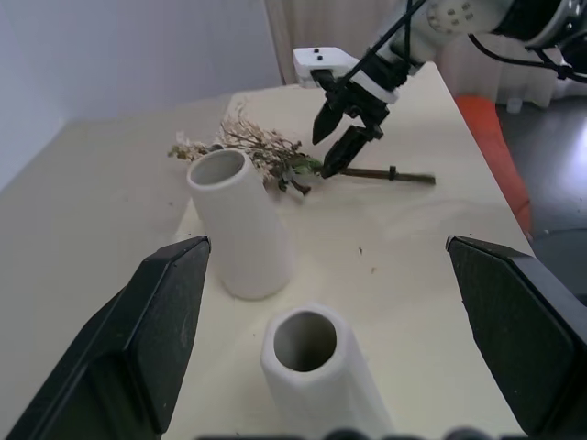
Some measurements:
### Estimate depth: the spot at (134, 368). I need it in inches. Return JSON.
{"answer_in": 2.4}

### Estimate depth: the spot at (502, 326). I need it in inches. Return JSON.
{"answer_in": 3.1}

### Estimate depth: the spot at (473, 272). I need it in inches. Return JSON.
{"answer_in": 3.6}

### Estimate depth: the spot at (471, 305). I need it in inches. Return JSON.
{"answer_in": 3.6}

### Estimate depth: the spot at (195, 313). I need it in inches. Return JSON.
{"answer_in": 3.5}

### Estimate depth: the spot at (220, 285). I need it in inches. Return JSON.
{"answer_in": 15.3}

